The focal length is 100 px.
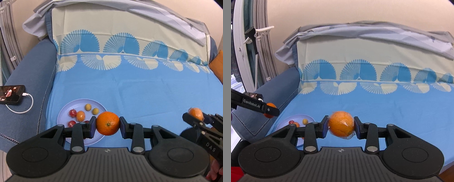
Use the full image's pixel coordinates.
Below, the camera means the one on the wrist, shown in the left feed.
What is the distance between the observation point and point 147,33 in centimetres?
65.2

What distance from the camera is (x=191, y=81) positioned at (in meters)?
0.63

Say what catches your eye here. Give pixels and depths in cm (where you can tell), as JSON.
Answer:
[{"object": "phone", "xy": [11, 94]}, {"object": "pale plate", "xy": [78, 103], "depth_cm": 43.0}, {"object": "blue sheet", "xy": [139, 86], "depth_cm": 55.0}]

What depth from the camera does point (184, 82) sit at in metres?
0.61

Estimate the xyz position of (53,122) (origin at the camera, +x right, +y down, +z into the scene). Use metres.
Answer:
(-0.215, 0.113, 0.358)

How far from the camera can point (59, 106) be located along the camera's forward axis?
0.42 meters

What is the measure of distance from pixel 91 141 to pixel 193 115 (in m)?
0.32

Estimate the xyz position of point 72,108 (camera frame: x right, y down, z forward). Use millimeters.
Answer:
(-151, 65, 416)

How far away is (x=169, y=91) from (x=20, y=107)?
71.3cm

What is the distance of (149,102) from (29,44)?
1.11 m

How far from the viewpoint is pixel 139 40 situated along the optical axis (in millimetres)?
681

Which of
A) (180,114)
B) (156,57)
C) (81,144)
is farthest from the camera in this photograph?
(156,57)

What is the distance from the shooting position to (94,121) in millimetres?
125

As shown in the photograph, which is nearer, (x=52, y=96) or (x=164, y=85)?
(x=52, y=96)

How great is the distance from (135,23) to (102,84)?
50.7 cm

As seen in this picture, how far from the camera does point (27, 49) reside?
71.8cm

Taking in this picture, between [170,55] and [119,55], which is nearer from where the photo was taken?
[119,55]

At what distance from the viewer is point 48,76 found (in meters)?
0.46
